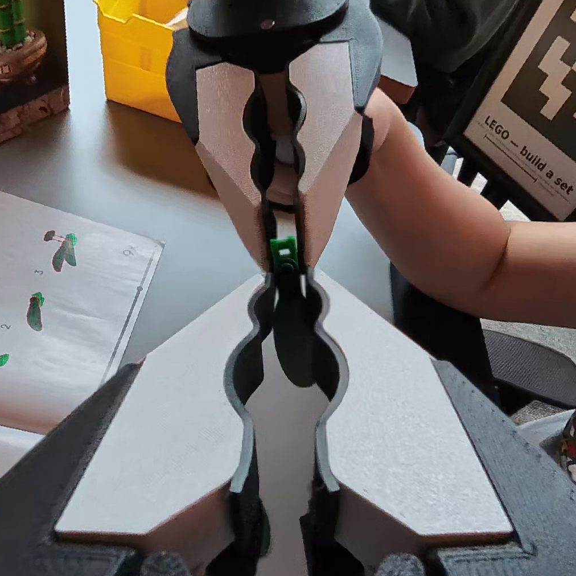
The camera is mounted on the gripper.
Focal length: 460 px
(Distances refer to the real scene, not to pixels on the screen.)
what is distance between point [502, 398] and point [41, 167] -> Approx. 65.9cm.
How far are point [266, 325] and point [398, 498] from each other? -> Approx. 6.9cm.
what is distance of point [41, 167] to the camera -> Approx. 43.3cm.
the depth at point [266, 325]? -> Approx. 12.8cm.
